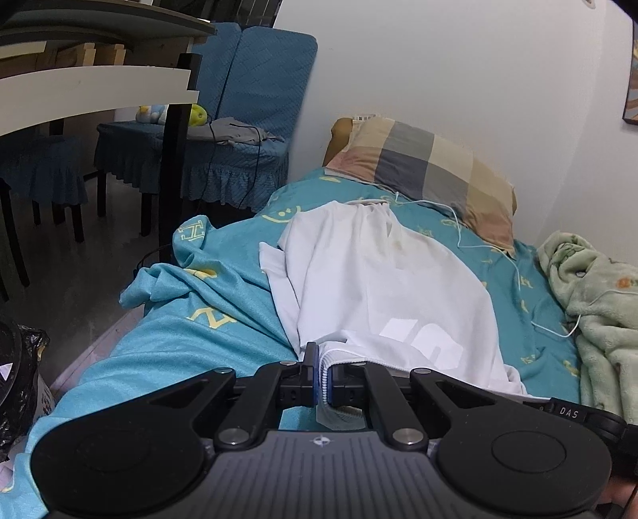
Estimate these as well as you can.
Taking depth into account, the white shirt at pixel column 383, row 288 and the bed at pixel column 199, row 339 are 20.7 centimetres apart.
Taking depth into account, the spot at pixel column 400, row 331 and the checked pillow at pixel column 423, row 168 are 84.7 centimetres apart.
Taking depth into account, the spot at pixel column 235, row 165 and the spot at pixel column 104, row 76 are 61.8 centimetres apart.
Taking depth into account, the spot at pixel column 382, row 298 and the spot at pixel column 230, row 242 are 26.1 centimetres apart.
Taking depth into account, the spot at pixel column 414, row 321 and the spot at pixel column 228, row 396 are 25.6 centimetres apart.
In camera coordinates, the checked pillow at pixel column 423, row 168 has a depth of 95.6 centimetres.
